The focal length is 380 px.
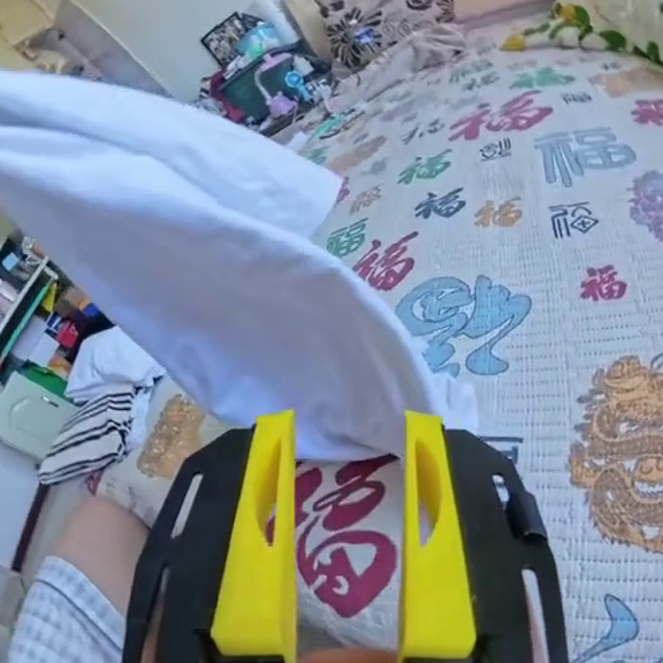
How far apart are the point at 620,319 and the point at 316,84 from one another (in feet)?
6.816

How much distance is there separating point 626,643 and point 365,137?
48.61 inches

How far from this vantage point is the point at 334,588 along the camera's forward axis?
1.049 feet

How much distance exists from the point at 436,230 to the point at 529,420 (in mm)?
338

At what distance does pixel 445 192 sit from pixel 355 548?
560 millimetres

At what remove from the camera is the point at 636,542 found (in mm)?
192

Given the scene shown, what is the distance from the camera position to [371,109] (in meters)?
1.311

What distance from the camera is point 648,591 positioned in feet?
0.538

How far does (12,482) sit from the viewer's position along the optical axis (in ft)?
7.532

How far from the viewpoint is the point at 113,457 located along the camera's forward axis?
28.21 inches

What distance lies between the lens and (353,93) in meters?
1.508

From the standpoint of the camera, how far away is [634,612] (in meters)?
0.161

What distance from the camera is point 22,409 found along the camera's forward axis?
6.597 ft

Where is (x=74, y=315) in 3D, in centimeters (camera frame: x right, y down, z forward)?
(-187.4, -21.0, 245.5)

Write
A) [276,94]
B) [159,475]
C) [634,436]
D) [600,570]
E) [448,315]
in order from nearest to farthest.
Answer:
[600,570], [634,436], [448,315], [159,475], [276,94]

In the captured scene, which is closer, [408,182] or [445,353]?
[445,353]

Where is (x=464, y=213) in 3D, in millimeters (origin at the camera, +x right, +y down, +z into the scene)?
(197, -186, 552)

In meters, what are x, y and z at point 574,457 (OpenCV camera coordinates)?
(0.205, 0.096, 0.264)

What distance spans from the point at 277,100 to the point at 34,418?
98.14 inches

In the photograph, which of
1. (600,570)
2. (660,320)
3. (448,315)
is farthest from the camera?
(448,315)

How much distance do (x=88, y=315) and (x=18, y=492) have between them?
1655 mm

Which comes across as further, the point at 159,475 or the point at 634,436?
the point at 159,475

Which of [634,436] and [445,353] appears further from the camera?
[445,353]
